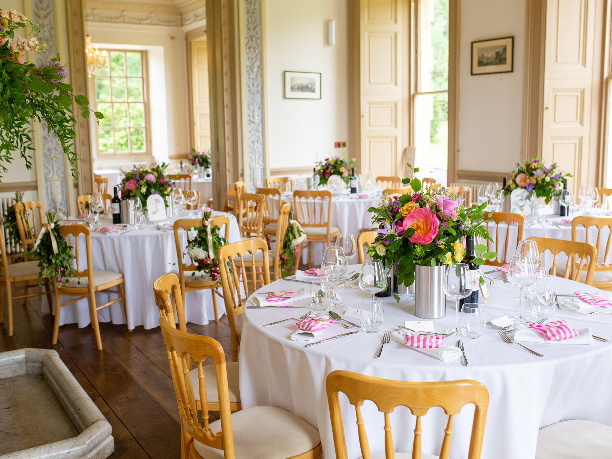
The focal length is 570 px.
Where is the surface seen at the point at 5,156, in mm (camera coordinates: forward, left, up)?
(2037, 1085, 265)

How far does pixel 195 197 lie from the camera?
17.2ft

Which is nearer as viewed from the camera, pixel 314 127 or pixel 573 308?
pixel 573 308

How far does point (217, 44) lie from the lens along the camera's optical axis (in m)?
8.20

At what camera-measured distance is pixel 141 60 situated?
11667 millimetres

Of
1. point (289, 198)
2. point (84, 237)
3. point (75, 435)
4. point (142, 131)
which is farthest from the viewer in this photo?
point (142, 131)

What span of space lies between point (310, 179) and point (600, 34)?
3.74 m

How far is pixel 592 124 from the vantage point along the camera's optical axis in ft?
22.5

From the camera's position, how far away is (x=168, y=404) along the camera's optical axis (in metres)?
3.34

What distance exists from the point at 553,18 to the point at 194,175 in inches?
221

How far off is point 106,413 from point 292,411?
62.1 inches

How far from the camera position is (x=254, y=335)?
226 cm

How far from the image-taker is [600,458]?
6.00 feet

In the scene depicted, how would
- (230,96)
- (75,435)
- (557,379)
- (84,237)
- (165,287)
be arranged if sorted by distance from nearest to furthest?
(557,379) < (165,287) < (75,435) < (84,237) < (230,96)

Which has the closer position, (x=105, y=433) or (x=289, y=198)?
(x=105, y=433)

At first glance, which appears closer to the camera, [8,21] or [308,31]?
[8,21]

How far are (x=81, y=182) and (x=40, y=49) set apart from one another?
5.44 m

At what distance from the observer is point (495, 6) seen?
7133mm

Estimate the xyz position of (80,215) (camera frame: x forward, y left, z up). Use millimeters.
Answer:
(5648, 2255, 145)

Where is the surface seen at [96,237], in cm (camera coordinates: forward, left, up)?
(452, 167, -7)

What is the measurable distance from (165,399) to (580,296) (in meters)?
2.34

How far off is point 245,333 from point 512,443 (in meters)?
1.08

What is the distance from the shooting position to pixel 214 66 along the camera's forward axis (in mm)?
8290
